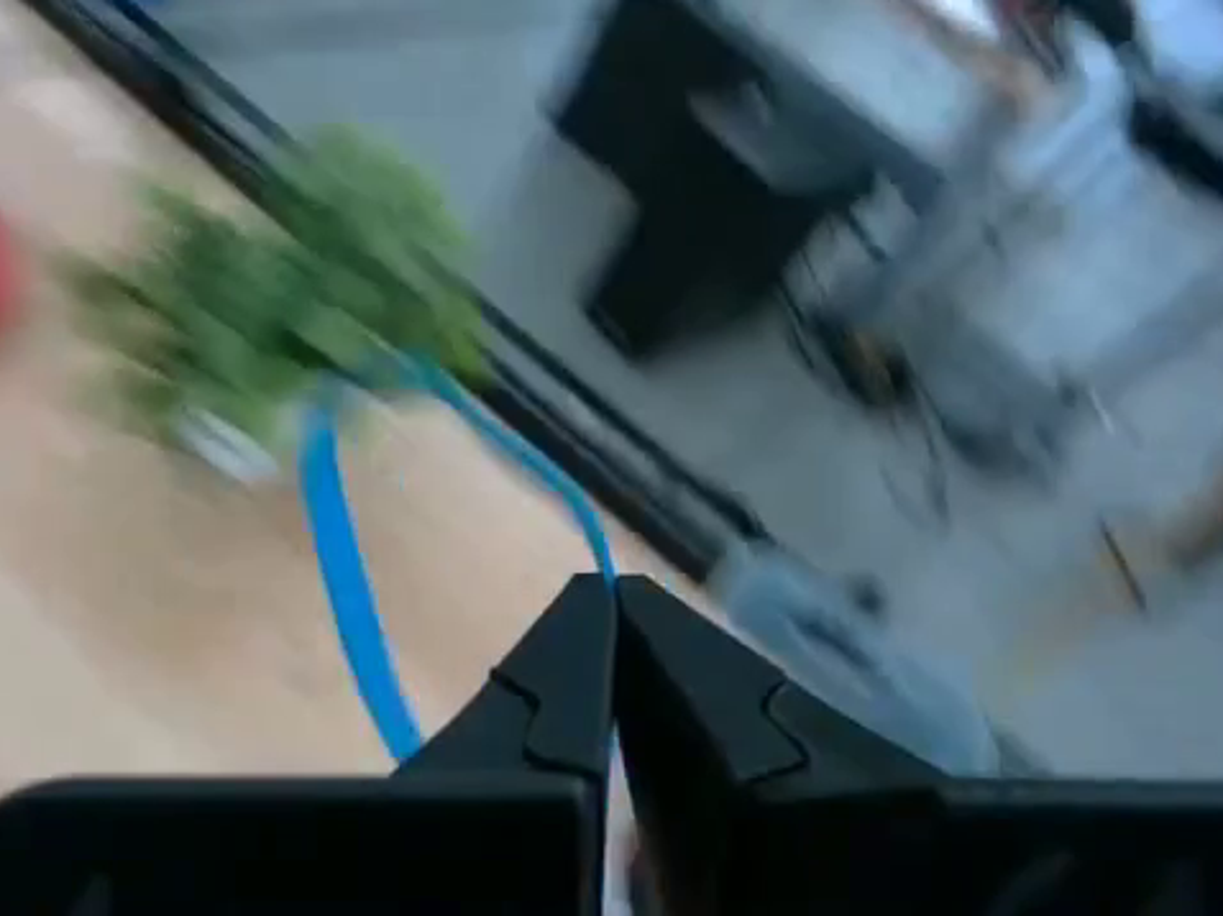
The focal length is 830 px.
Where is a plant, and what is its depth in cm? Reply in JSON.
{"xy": [252, 308], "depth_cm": 27.7}
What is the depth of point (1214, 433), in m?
2.92
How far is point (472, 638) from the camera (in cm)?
39.5
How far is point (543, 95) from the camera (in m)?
2.80
